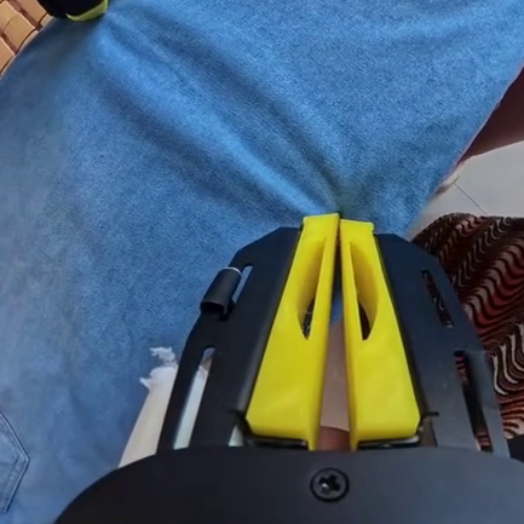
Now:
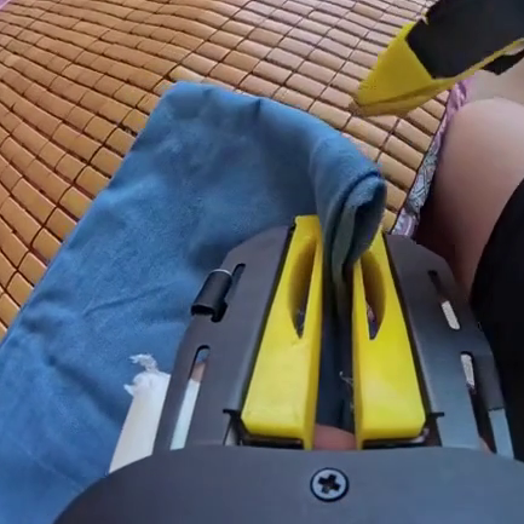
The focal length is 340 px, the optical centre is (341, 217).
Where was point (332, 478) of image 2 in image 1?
on the gripper
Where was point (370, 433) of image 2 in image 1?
on the gripper
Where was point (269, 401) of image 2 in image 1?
moved
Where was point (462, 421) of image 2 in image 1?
on the gripper
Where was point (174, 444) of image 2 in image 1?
on the gripper
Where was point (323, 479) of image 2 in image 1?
on the gripper
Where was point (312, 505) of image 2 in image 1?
on the gripper
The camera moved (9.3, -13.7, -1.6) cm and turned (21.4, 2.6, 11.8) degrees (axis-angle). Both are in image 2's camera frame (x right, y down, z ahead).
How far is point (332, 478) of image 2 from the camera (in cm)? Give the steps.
Match in image 1: it moves with the camera, so can't triangulate
Depth by eye ~ 4.8 cm
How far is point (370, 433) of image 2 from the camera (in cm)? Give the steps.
Match in image 1: it moves with the camera, so can't triangulate
Depth by eye ~ 6.0 cm
